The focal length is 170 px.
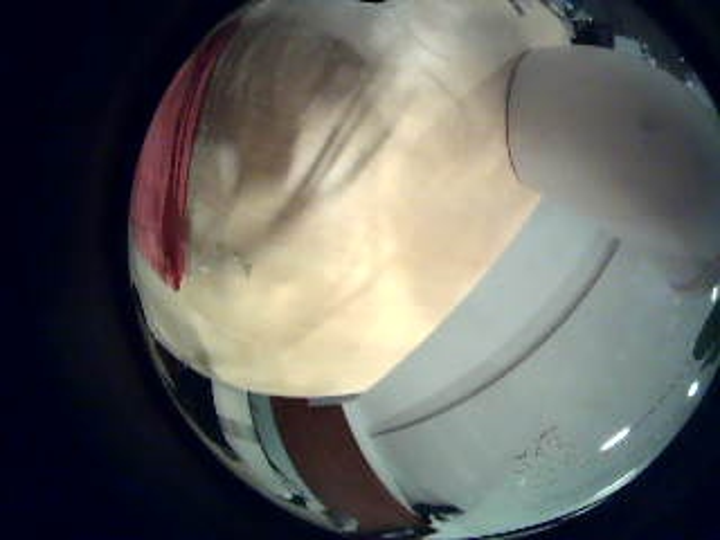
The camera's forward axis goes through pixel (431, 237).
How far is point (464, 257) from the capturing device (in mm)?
191

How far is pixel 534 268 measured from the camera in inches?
22.47

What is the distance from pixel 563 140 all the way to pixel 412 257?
147mm

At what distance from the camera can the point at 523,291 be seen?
0.575 meters

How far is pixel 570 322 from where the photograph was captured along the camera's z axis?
0.429 m

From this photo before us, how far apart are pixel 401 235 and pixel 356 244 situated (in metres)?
0.035

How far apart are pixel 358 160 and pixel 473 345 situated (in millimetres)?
767

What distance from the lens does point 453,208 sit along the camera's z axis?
0.465 ft

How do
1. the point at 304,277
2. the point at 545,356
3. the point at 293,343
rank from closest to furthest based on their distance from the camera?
the point at 304,277, the point at 293,343, the point at 545,356

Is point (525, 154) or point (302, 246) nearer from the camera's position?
point (302, 246)

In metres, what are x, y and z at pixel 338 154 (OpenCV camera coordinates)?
(-0.051, -0.046, 0.079)

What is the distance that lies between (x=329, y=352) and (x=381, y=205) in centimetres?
19.6

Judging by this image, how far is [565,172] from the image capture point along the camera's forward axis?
0.315ft

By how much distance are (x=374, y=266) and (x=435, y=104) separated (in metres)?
0.125

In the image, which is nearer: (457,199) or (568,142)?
(568,142)

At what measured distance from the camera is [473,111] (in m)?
0.102

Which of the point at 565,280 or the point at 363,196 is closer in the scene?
the point at 363,196

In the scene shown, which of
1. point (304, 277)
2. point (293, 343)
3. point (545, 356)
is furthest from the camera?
point (545, 356)

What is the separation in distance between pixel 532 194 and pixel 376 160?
0.197 metres

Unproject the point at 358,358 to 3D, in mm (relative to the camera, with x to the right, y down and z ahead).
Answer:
(-108, 179, 203)

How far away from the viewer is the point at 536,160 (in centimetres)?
11.4

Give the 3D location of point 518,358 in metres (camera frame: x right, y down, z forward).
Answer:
(0.325, 0.454, 0.503)

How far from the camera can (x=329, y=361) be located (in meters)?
0.173
